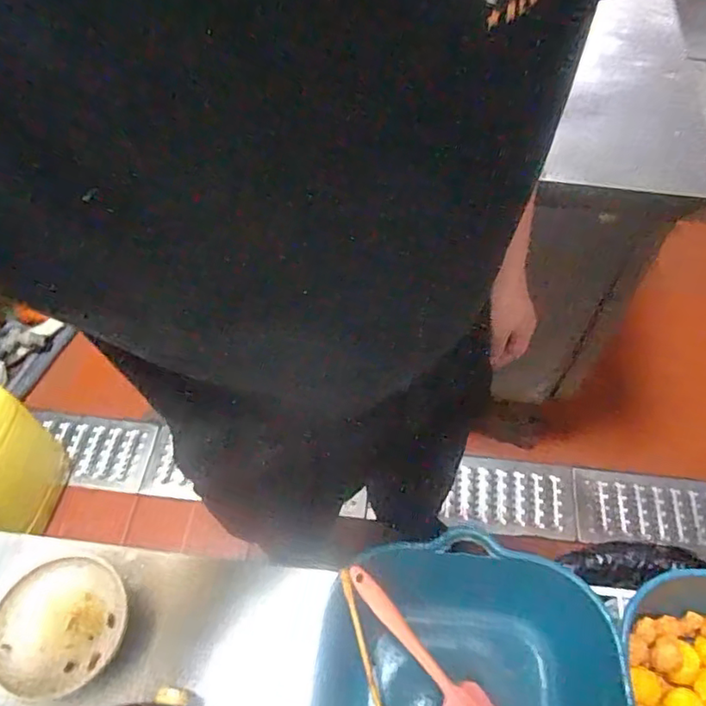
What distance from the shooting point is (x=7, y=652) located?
53.6 cm

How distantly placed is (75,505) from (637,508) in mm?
1419

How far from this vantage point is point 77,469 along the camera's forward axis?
60.39 inches

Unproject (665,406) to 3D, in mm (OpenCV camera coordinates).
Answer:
(672, 116, 1220)

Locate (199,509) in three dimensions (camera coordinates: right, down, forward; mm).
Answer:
(-387, 400, 1479)

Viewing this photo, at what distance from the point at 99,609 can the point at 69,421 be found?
1152 millimetres

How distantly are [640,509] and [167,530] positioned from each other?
3.894 feet

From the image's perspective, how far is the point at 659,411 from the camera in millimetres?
1221

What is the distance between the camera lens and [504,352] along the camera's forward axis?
0.720 m

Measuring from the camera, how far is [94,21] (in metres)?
0.318

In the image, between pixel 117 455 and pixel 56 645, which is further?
pixel 117 455

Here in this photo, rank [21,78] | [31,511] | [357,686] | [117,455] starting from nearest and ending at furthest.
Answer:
[21,78] < [357,686] < [31,511] < [117,455]

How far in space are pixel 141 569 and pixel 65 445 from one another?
3.533 feet

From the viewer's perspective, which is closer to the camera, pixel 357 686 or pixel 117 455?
pixel 357 686

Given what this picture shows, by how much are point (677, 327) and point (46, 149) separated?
50.73 inches

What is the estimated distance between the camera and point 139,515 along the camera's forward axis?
1465mm

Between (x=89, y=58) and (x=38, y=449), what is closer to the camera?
(x=89, y=58)

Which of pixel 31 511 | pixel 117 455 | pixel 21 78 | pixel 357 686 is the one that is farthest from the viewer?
pixel 117 455

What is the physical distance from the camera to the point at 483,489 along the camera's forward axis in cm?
149.0

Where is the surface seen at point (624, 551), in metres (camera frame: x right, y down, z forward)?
(0.423, 0.309, 0.882)

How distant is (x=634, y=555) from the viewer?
87.7 centimetres

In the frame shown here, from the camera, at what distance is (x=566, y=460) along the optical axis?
4.644 ft

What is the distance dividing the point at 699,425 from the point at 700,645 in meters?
0.760
